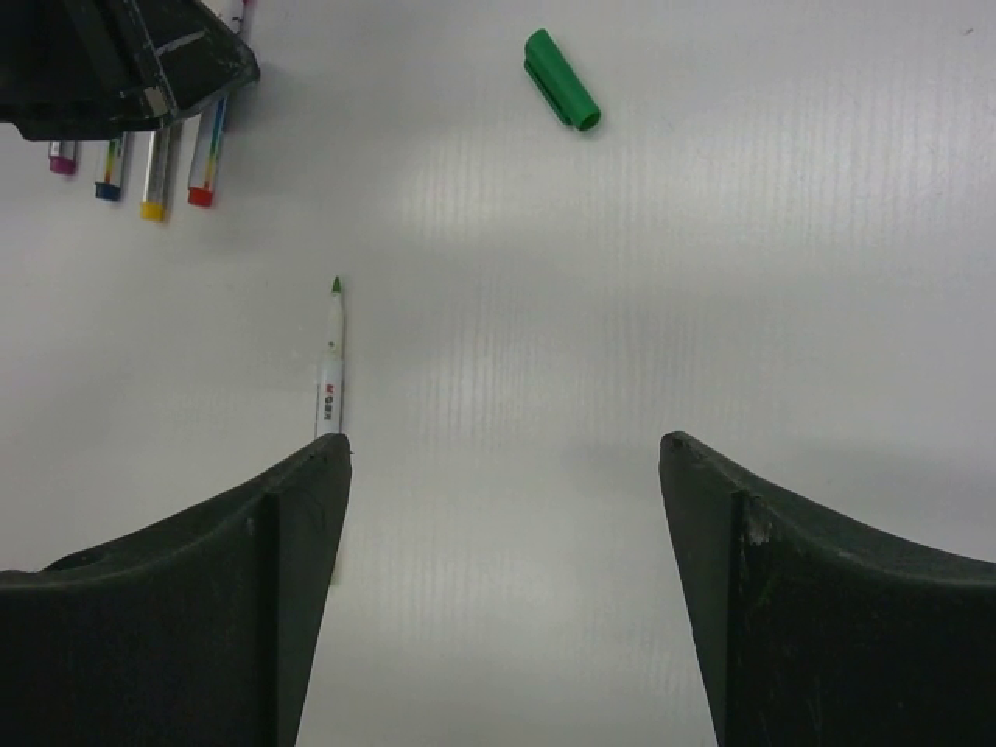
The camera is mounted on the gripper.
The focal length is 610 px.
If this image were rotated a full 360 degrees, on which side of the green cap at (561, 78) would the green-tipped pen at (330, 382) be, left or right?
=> Left.
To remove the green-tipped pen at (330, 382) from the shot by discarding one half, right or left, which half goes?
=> Left.
